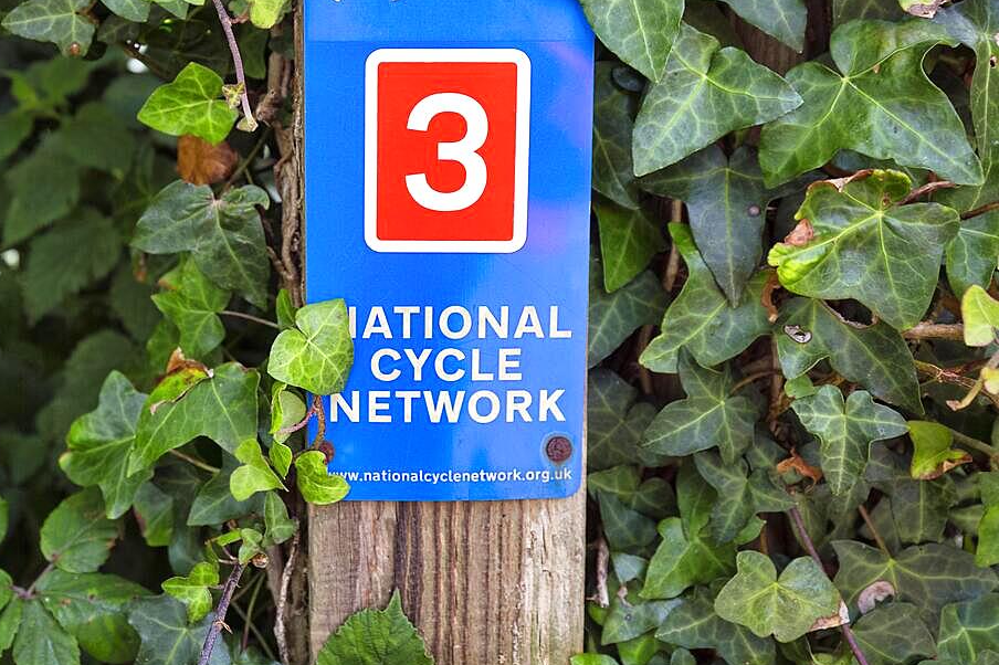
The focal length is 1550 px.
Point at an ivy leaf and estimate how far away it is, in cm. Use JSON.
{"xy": [871, 106], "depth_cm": 56.4}
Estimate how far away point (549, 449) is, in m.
0.59
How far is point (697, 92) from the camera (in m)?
0.56
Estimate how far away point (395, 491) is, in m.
0.59
